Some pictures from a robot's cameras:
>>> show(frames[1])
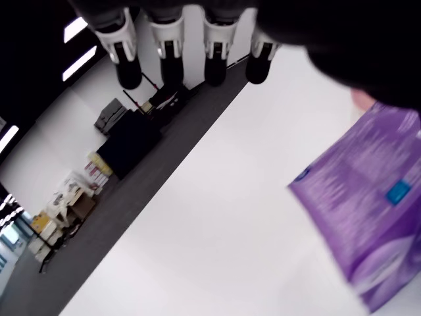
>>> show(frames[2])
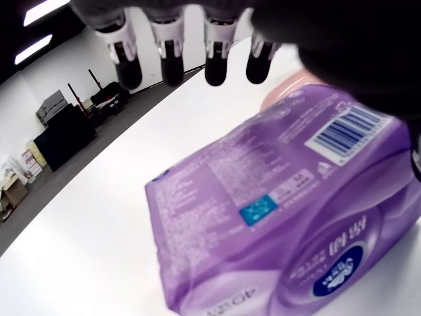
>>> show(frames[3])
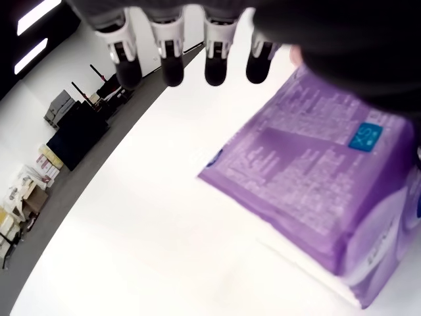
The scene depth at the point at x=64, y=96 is 3.952 m.
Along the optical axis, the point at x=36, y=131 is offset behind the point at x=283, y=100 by 3.978 m.
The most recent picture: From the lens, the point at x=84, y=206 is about 0.457 m away.
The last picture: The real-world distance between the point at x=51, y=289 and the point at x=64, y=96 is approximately 4.402 m.
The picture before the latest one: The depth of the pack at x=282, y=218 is 0.080 m.
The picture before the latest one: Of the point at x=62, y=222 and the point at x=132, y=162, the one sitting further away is the point at x=132, y=162.
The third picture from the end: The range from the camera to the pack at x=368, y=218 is 0.105 m.
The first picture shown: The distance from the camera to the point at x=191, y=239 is 0.354 m.
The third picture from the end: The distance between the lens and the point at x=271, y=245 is 0.244 m.
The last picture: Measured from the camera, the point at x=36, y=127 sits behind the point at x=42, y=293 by 3.785 m.
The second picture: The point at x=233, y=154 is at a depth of 0.127 m.
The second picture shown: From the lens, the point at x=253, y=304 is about 0.079 m away.
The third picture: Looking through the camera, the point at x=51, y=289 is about 0.313 m away.
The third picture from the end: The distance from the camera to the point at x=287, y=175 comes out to 0.315 m.
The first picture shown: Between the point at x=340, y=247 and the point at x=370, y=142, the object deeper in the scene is the point at x=370, y=142.
